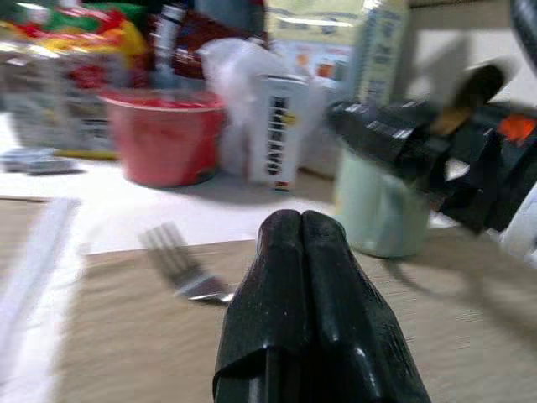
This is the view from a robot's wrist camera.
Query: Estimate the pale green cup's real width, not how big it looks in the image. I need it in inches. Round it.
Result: 3 in
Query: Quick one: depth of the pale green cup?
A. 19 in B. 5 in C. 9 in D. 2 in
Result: C
